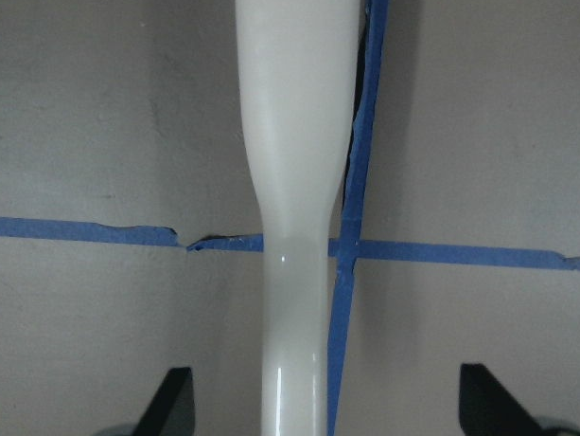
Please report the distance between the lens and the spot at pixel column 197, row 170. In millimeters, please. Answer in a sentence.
In this image, the depth of the spot at pixel column 197, row 170 is roughly 203 millimeters.
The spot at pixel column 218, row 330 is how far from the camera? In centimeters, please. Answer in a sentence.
The camera is separated from the spot at pixel column 218, row 330 by 23 centimeters.
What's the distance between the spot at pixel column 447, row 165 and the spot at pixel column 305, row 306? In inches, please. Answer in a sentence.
The Euclidean distance from the spot at pixel column 447, row 165 to the spot at pixel column 305, row 306 measures 4 inches.
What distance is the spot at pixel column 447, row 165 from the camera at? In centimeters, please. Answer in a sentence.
Looking through the camera, the spot at pixel column 447, row 165 is about 20 centimeters away.
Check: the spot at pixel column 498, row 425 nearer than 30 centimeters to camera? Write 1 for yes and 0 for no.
1
